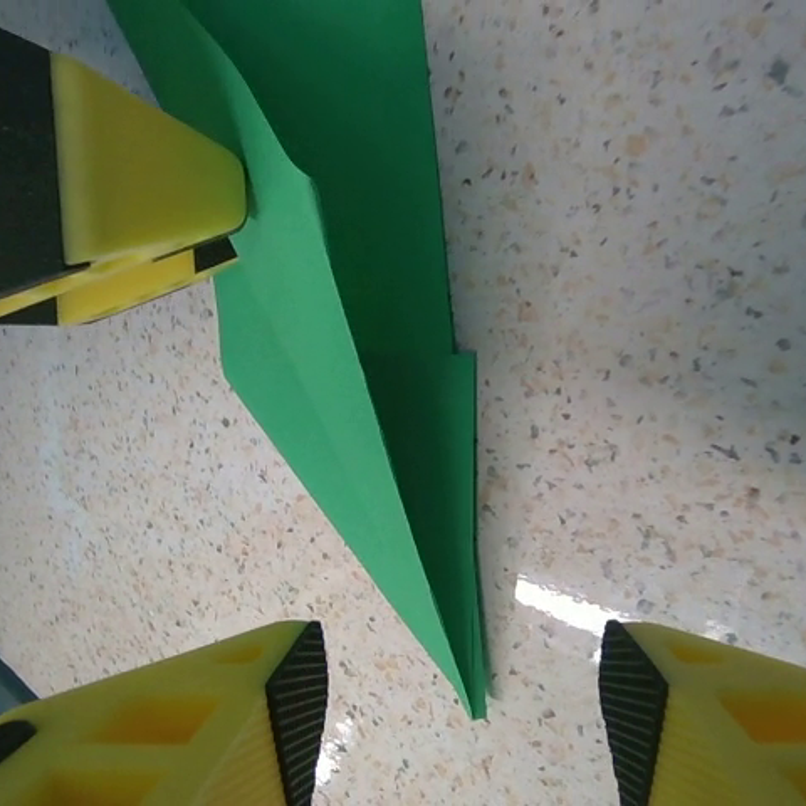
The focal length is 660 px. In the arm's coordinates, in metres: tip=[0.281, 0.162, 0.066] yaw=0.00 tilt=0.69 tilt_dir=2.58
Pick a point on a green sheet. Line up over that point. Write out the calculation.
Green sheet: pixel (259, 66)
Spot straight below the gripper: (623, 543)
Gap right in the image ≈ -0.101 m
Gap up in the image ≈ 0.119 m
Image right, in the arm's axes = (cos(yaw), sin(yaw)) = (cos(0.00), sin(0.00)) = (1.000, 0.000)
Image up, in the arm's axes = (-sin(yaw), cos(yaw)) = (0.000, 1.000)
Move = gap right * image right + gap up * image up = -0.101 * (1.000, 0.000) + 0.119 * (0.000, 1.000) = (-0.101, 0.119) m
Goal = tip + move = (0.281, 0.162) + (-0.101, 0.119) = (0.180, 0.281) m
Distance to move = sqrt((-0.101)^2 + 0.119^2) = 0.156 m
Already lined up (within 0.02 m)? 0.156 >= 0.02, so no
